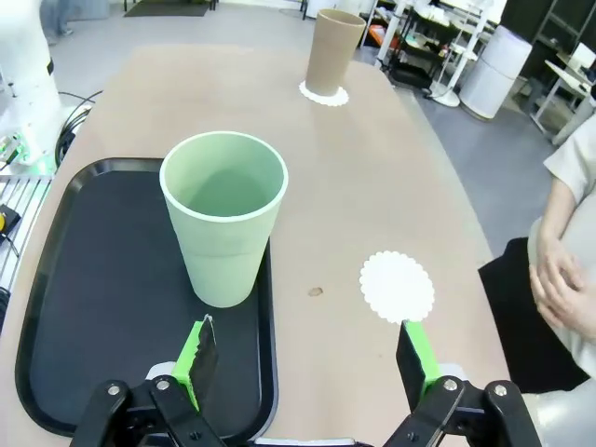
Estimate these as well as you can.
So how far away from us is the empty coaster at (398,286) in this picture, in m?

About 0.386 m.

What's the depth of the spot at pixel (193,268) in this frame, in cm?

It's about 26.6 cm away.

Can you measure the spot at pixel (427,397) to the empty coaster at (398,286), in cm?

Just about 31.0 cm.

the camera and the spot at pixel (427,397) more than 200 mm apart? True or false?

false

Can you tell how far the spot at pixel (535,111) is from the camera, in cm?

Looks like 304.0 cm.

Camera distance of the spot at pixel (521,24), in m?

Around 3.085 m.

